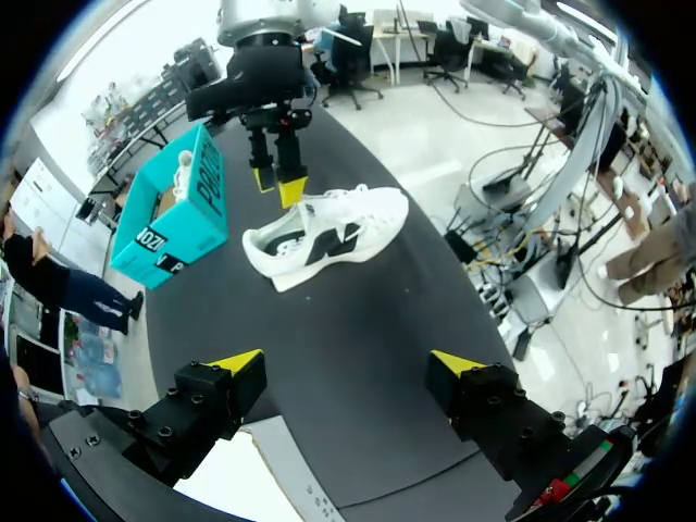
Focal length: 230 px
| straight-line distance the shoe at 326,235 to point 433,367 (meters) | 0.26 |
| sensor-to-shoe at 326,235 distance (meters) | 0.34 |
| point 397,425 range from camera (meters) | 0.28 |
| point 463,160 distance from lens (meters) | 1.52 |
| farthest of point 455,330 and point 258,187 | point 258,187 |
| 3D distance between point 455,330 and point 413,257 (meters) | 0.15 |
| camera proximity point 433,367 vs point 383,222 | point 433,367 |
